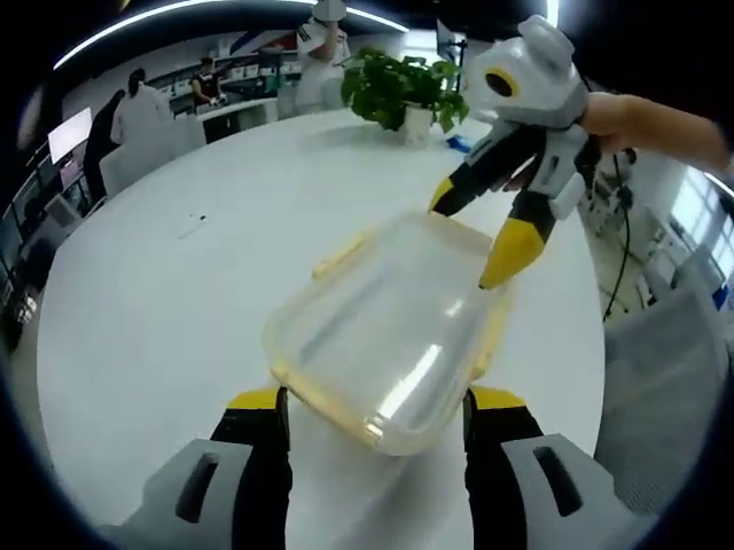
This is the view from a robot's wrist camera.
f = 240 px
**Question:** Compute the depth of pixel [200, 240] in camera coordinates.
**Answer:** 27.1 cm

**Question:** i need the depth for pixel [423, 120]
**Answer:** 53.9 cm

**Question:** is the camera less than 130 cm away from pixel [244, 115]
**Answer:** No

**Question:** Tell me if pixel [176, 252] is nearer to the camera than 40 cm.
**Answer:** Yes

